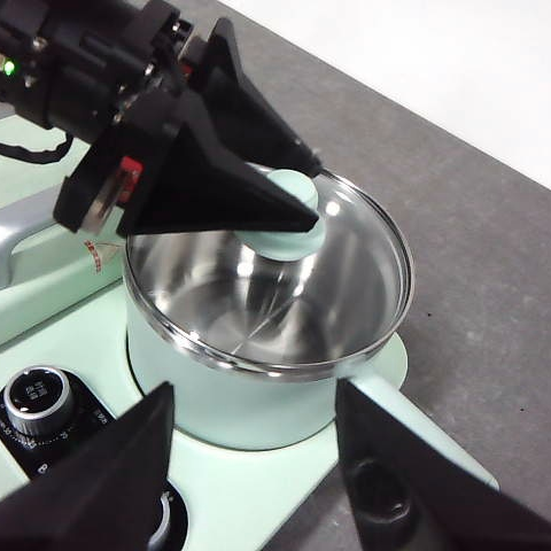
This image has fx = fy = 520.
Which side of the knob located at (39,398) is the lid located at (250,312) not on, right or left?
left

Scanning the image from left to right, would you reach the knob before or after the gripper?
before

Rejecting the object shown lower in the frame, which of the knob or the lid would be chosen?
the lid

